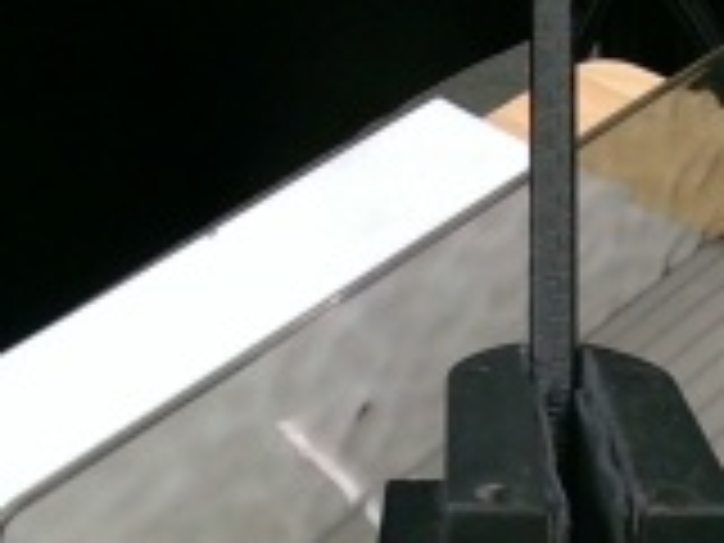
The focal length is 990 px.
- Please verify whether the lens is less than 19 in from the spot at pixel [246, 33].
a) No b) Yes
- a
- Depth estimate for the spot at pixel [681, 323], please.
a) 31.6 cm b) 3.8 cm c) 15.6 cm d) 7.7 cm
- a
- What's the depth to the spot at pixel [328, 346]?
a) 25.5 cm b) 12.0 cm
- a
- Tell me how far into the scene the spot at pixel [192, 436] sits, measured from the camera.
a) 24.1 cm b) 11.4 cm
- a
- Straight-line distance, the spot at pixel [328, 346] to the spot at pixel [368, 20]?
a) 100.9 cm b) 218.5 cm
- a
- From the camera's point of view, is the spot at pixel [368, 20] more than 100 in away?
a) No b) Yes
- a
